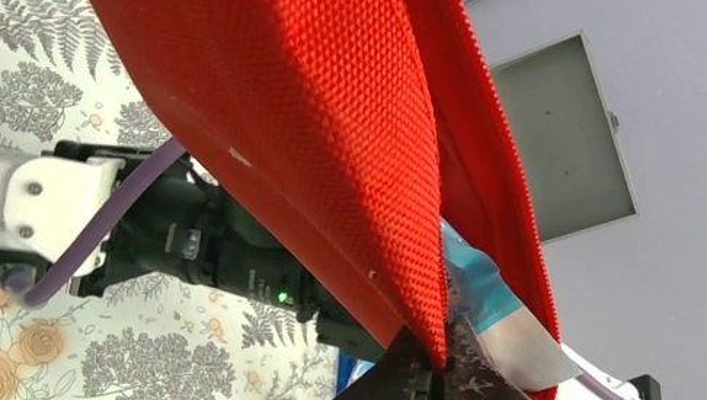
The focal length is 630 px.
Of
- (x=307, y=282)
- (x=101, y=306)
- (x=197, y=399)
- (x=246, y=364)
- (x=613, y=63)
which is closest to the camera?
(x=307, y=282)

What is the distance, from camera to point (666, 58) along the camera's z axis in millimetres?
833

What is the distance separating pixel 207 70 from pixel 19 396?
39.8cm

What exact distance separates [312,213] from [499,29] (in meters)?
0.95

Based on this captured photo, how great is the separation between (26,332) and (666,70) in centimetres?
80.8

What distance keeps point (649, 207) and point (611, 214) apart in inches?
4.55

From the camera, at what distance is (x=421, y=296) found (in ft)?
0.33

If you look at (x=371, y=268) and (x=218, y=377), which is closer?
(x=371, y=268)

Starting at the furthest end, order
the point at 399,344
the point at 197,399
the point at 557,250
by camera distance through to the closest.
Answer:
1. the point at 557,250
2. the point at 197,399
3. the point at 399,344

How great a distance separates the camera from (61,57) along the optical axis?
1.703 ft

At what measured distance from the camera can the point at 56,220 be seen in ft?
1.00

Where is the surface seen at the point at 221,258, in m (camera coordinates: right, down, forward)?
(-0.072, 0.033, 0.360)

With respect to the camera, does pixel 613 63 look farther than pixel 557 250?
No

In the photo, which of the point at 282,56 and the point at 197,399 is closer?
the point at 282,56

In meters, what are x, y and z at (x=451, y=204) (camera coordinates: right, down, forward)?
(0.019, 0.001, 0.118)

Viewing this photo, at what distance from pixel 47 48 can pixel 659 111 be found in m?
0.73

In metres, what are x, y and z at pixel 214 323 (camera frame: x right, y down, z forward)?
(-0.116, 0.106, 0.549)

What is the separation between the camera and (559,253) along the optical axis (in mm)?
934

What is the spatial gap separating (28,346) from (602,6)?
0.82m

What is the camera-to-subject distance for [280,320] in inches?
24.02

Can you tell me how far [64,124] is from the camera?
1.651 ft

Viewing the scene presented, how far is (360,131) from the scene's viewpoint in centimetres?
9.0

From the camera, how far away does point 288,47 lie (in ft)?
0.27
